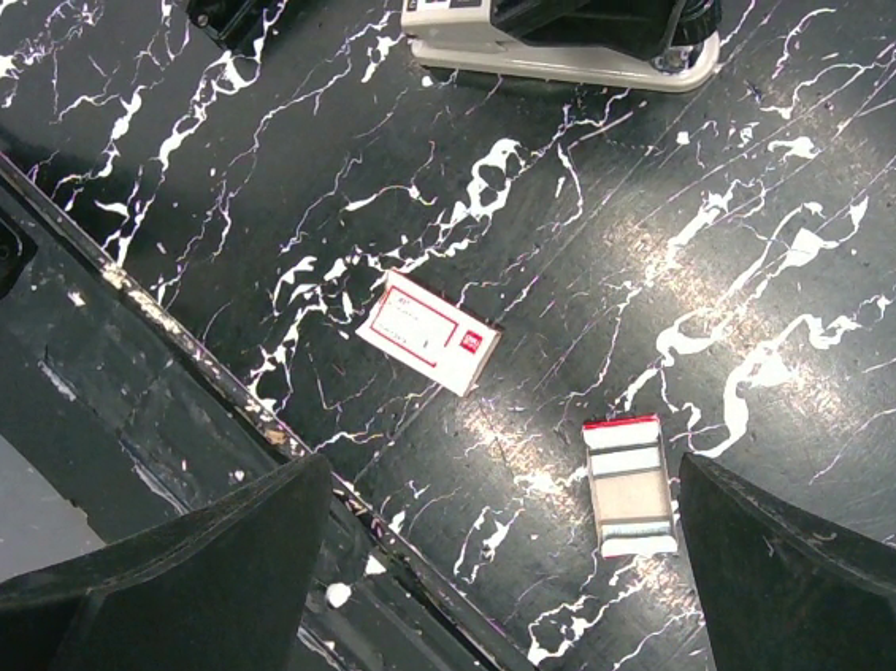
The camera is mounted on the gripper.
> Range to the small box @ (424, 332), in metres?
0.325 metres
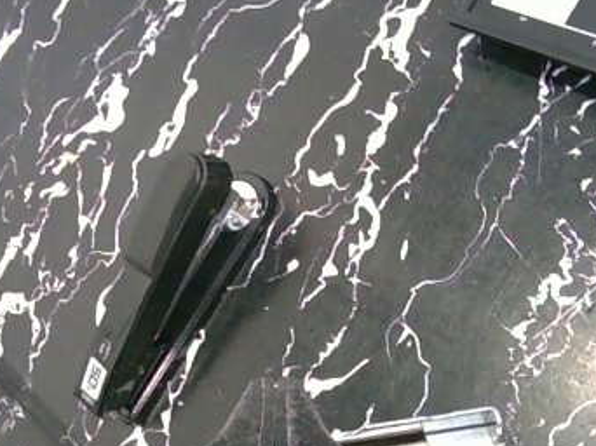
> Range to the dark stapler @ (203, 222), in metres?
0.336 metres
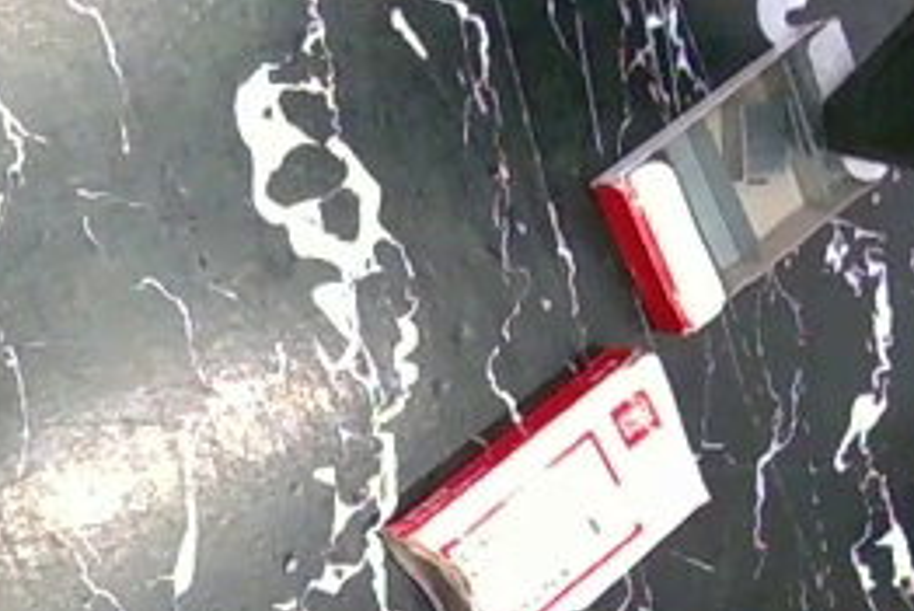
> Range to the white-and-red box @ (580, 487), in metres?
0.283 metres
